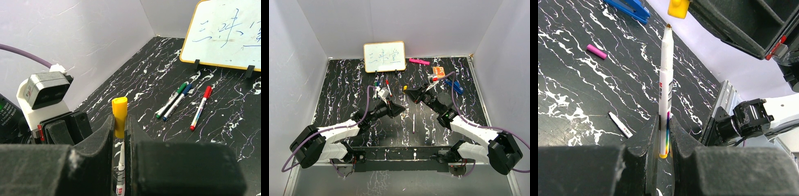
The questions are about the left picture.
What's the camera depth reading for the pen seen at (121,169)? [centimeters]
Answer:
That's 17.1 cm.
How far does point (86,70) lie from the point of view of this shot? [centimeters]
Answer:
I'd say 74.4 cm.
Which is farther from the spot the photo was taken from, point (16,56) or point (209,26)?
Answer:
That's point (16,56).
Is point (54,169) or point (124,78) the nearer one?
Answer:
Point (54,169), it seems.
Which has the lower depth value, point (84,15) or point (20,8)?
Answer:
Point (20,8), by the look of it.
